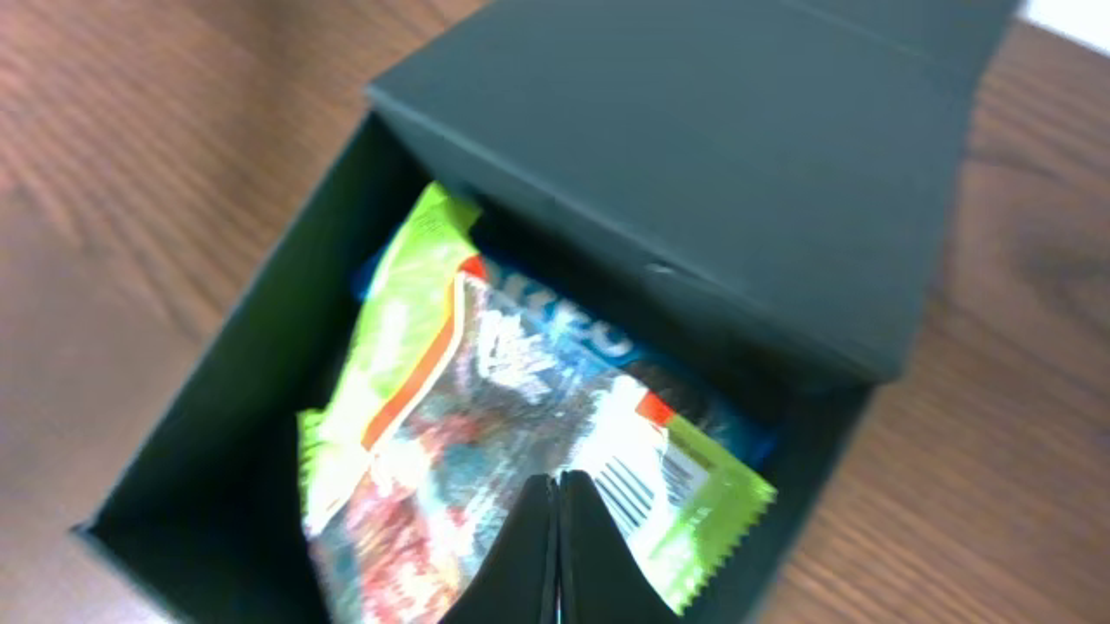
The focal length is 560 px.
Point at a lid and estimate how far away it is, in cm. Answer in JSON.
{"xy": [734, 130], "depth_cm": 21.9}
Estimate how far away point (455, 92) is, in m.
0.208
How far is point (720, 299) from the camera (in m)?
0.175
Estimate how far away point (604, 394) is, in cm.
18.6
